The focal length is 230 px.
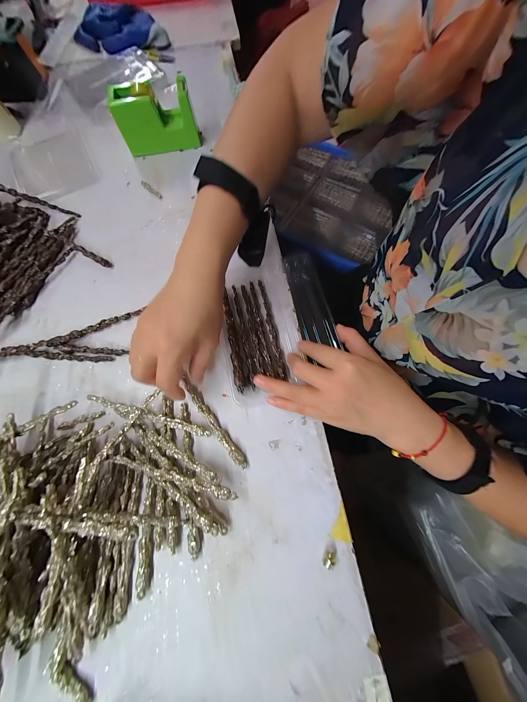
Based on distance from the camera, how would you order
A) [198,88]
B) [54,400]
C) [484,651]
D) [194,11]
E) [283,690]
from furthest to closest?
[194,11] > [198,88] > [484,651] > [54,400] > [283,690]

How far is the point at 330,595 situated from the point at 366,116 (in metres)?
0.463

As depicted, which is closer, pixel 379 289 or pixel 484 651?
pixel 379 289

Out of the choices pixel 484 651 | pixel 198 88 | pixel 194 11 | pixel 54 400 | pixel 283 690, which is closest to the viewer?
pixel 283 690

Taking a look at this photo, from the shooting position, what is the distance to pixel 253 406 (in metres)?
0.282

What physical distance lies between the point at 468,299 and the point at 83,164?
2.051 ft

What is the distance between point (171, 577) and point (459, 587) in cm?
48.2

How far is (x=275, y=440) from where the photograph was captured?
0.877 ft

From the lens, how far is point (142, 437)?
0.848 ft

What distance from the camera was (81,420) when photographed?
283 millimetres

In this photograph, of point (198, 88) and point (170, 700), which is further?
point (198, 88)

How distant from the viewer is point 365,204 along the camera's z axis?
78.8cm

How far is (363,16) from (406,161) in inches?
5.43

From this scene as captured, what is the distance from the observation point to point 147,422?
10.75 inches

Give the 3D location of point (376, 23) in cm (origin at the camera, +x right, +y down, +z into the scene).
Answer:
(8.5, -24.8, 17.3)

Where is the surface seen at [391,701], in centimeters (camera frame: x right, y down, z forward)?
(10.9, 30.0, 19.5)

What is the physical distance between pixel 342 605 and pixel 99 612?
0.748 feet

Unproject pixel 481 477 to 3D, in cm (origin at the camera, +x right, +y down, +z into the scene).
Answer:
(20.7, 12.0, 21.6)

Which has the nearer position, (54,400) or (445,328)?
(445,328)

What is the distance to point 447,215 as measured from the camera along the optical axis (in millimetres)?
199

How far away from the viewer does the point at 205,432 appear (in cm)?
26.1

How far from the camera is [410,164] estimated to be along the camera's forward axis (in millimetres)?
268

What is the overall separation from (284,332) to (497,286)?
20.4cm
